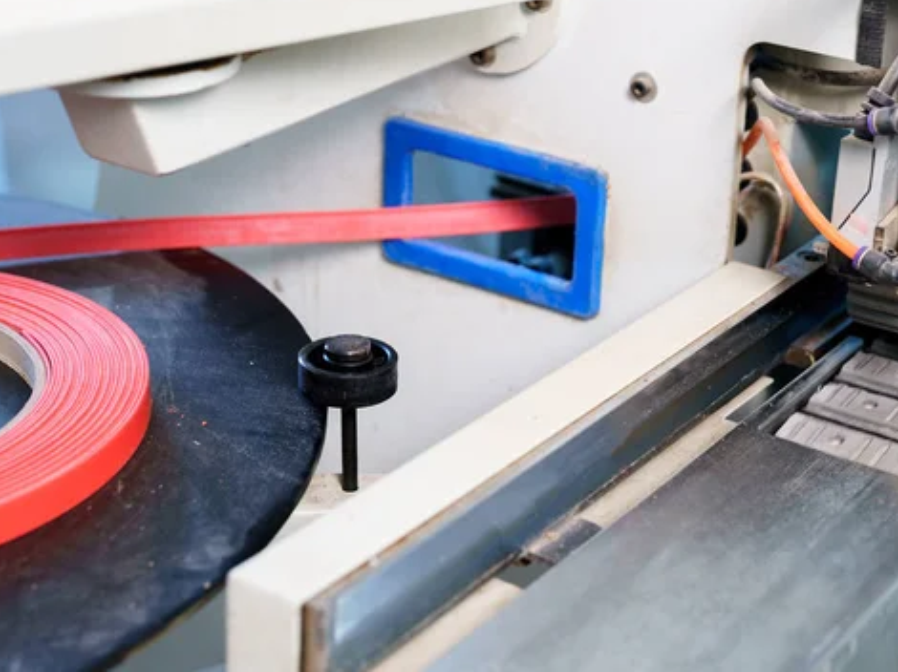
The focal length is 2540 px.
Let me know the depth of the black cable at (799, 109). 1.35 m.
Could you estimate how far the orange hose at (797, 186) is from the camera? 1.34 m.
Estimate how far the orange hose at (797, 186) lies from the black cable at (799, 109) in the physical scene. 0.04 m.
